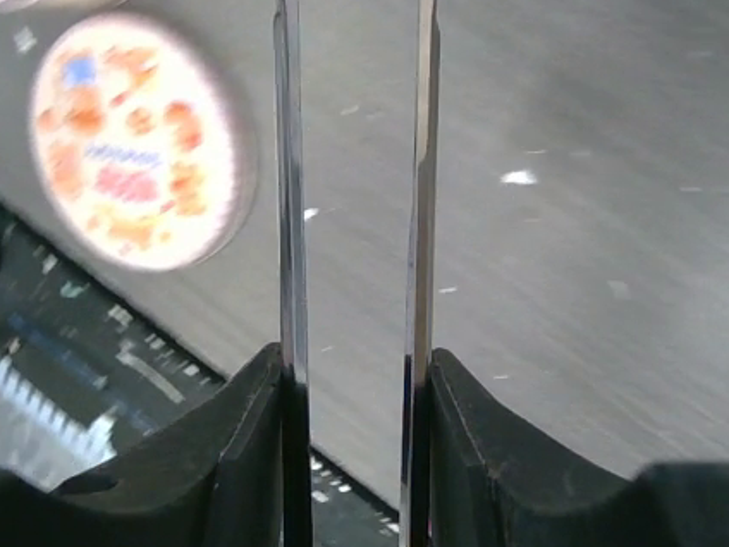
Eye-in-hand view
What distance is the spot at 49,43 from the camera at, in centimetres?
36.5 centimetres
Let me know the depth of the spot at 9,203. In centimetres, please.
41.7 centimetres
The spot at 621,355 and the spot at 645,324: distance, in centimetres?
1.8 centimetres
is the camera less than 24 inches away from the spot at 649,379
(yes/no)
yes
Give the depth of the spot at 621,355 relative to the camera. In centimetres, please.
29.8 centimetres
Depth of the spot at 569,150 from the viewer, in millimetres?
279 millimetres
